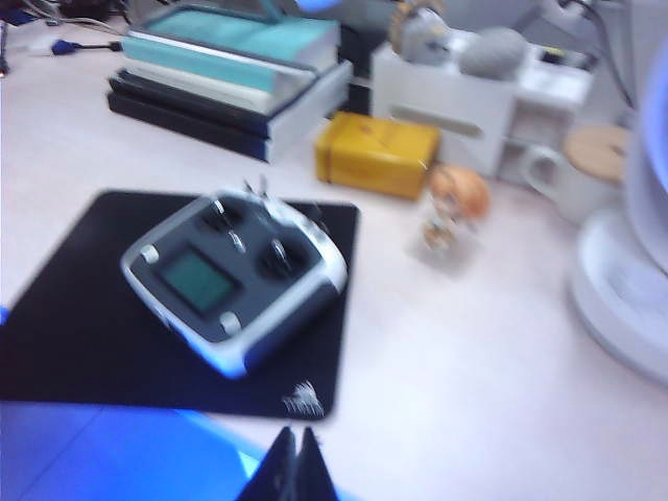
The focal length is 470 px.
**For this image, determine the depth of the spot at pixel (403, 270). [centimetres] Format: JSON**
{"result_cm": 48.6}

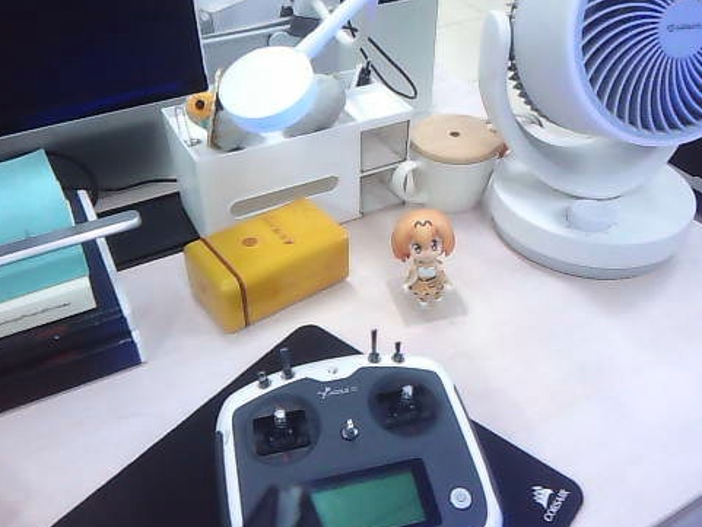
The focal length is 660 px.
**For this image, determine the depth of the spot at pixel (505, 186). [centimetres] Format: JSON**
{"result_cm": 70.0}

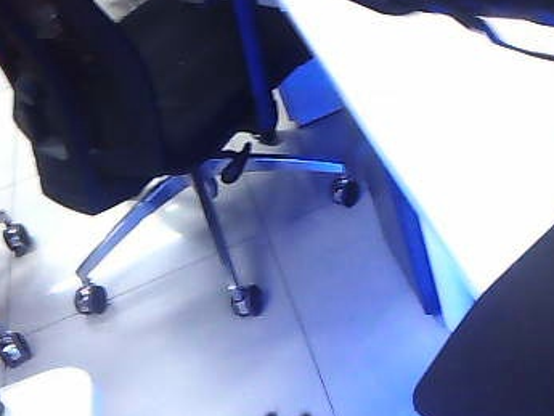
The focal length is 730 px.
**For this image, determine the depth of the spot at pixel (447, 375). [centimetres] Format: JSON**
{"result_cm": 44.8}

